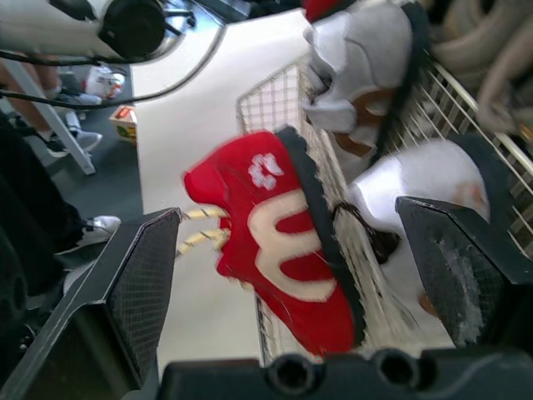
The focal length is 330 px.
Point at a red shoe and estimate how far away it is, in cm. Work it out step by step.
Location: (281, 249)
Endpoints: (219, 273), (332, 228)
Size in the image = sqrt((332 - 219)^2 + (273 - 228)^2) = 122 px
True size ≈ 6.7 cm
Depth = focal length * true size / size in the image = 330 * 6.7 / 122 = 18.1 cm
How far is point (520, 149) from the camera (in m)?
0.145
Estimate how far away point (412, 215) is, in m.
0.096
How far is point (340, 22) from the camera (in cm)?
18.4
